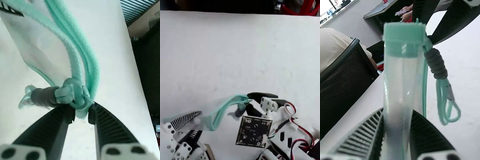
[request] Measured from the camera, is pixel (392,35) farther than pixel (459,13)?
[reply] No
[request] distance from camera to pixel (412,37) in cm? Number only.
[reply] 9.1
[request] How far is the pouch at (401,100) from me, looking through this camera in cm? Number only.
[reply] 10.6
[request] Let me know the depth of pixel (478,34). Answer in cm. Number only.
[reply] 48.9
